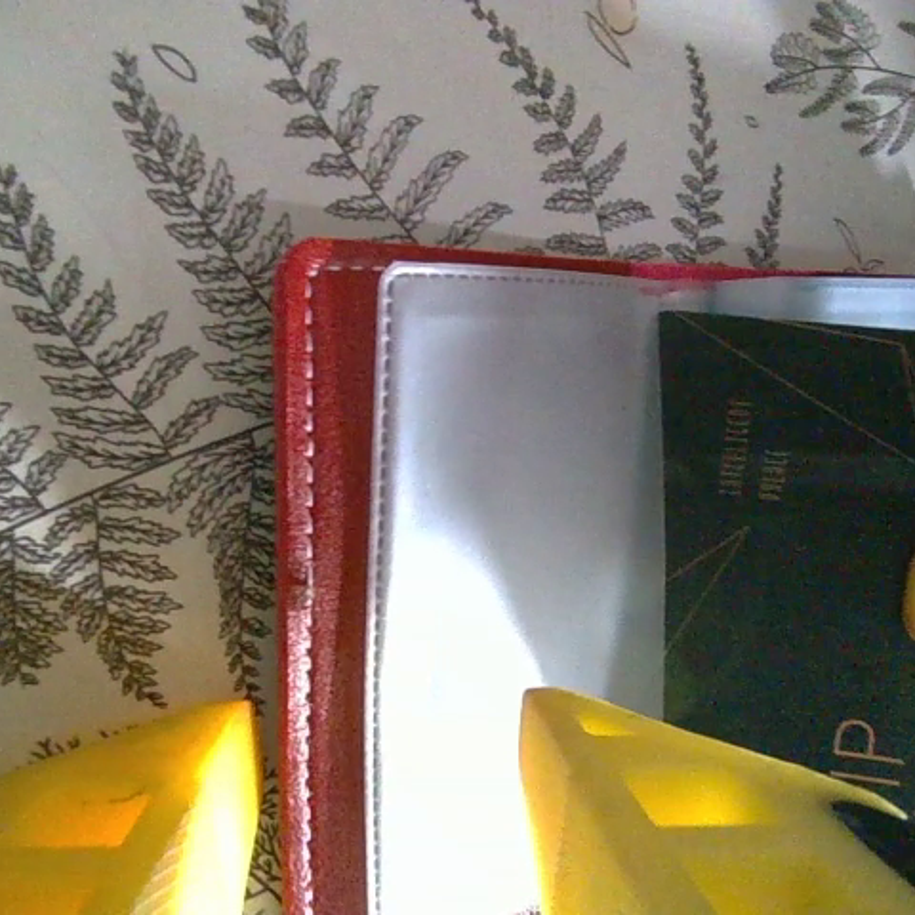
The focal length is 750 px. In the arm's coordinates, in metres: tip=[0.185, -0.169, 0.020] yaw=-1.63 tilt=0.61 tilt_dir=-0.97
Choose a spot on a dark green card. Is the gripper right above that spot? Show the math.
Dark green card: at (795, 553)
Going straight down, the gripper lands at: (373, 720)
Gap right in the picture ≈ 0.064 m
Gap up in the picture ≈ 0.018 m
Picture right, in the arm's axes = (cos(yaw), sin(yaw)) = (cos(-1.63), sin(-1.63)) = (-0.059, -0.998)
Picture up, in the arm's axes = (-sin(yaw), cos(yaw)) = (0.998, -0.059)
Move = gap right × picture right + gap up × picture up = 0.064 × (-0.059, -0.998) + 0.018 × (0.998, -0.059) = (0.014, -0.065) m
Target = tip + move = (0.185, -0.169) + (0.014, -0.065) = (0.199, -0.234) m
Distance to move = √(0.014² + (-0.065)²) = 0.066 m
Lined up (within 0.02 m)? 0.066 ≥ 0.02, so no
